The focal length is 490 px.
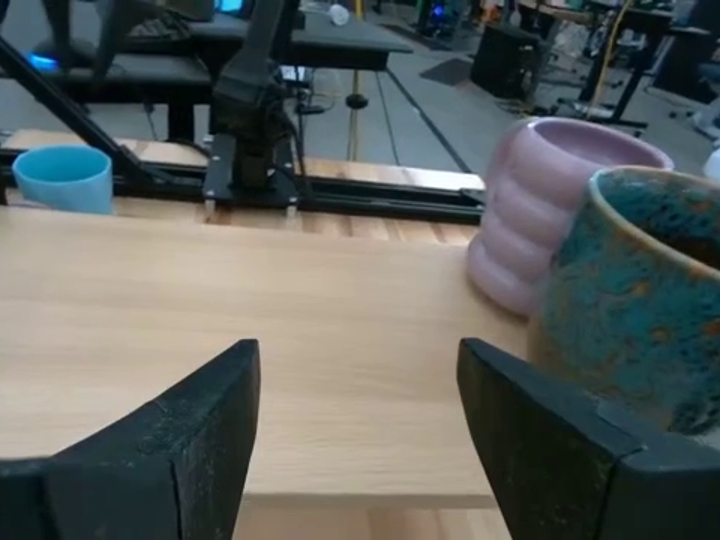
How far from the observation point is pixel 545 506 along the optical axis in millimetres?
75

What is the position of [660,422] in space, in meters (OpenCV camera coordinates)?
(0.118, 0.060, 0.199)

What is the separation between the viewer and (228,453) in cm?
7.7

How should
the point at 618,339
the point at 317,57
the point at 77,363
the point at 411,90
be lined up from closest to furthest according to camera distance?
the point at 618,339
the point at 77,363
the point at 317,57
the point at 411,90

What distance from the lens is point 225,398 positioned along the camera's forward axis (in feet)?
0.245

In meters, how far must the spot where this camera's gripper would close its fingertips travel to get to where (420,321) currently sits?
0.194

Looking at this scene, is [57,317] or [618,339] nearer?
[618,339]

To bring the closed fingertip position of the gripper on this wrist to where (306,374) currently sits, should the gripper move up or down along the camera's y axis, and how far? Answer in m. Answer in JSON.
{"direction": "down", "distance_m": 0.034}

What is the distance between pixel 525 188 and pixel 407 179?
51.7cm

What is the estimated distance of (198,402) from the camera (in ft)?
0.232

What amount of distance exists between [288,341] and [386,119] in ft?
10.471

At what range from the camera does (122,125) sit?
33.52 inches

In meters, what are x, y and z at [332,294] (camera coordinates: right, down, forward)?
(-0.018, 0.015, 0.300)

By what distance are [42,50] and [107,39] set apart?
54.1 centimetres

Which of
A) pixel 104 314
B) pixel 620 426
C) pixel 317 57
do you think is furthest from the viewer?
pixel 317 57

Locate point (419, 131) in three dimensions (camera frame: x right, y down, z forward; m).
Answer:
(0.381, -0.913, 3.234)

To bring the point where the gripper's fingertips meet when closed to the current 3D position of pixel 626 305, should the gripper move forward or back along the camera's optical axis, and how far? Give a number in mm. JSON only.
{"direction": "forward", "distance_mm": 74}

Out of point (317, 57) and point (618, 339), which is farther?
point (317, 57)

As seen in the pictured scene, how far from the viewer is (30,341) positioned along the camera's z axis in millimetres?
219

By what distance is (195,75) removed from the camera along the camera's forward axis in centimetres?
86.2

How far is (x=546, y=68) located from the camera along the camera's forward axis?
13.795 feet

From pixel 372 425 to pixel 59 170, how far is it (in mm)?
438

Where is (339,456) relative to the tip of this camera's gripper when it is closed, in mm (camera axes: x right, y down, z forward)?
(-10, 62, 101)

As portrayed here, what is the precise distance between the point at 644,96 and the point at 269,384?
17.838 ft

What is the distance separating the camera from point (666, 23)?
139.59 inches

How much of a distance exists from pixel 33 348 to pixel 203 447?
0.202 m

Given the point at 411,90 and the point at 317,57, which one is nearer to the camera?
the point at 317,57
